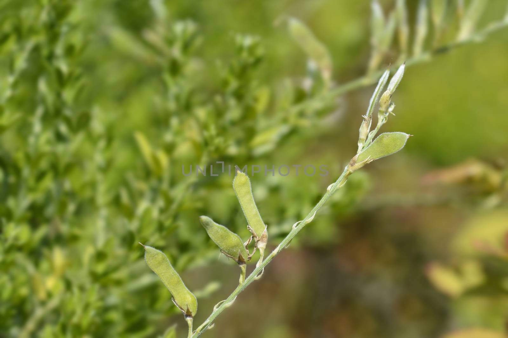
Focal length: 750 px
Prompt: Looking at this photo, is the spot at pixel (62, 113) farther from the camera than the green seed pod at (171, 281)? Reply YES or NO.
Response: YES

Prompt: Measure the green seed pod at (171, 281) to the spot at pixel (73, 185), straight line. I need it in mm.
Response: 74 millimeters

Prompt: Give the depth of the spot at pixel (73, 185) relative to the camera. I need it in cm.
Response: 24.5 centimeters

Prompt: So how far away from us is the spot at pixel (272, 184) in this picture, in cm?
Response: 27.6 centimeters

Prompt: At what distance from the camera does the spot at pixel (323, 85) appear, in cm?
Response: 25.4 centimeters

